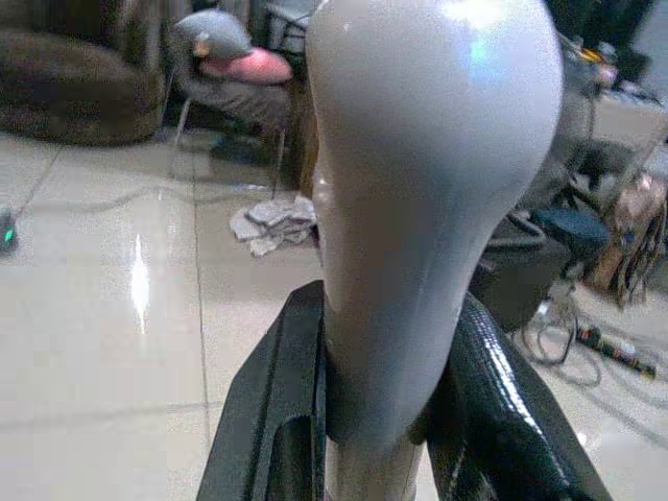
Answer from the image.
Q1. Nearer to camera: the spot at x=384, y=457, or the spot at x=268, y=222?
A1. The spot at x=384, y=457

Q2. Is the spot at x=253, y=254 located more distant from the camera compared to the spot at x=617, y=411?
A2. Yes

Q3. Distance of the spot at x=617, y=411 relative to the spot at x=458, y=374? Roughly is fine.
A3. 127 cm

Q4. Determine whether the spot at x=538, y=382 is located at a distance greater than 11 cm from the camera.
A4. No

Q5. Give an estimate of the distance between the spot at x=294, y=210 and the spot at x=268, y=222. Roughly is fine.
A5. 11 cm

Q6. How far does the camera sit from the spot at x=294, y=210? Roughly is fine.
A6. 143 cm

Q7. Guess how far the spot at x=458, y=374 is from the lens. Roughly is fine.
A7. 6 cm

